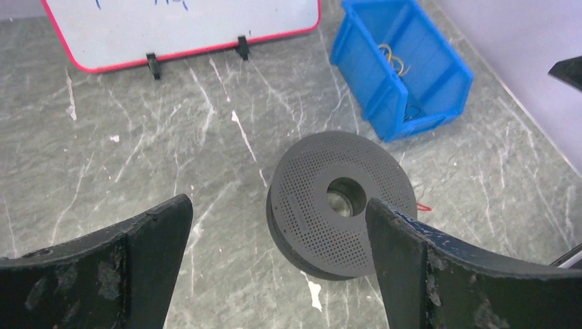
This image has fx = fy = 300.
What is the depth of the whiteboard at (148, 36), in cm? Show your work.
Real size ≈ 35.6 cm
Opposite edges: (58, 36), (288, 36)
Size in the image = 288 − 58 = 230 px
Depth = focal length × real size / size in the image = 300 × 35.6 / 230 = 46.4 cm
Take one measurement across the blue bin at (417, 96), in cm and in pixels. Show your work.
Real size ≈ 17.8 cm
Opposite edges: (354, 95), (437, 30)
Size in the image = √((437 − 354)² + (95 − 30)²) = 105 px
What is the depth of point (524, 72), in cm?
67.4
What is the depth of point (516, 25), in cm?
66.0
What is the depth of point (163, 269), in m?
0.116
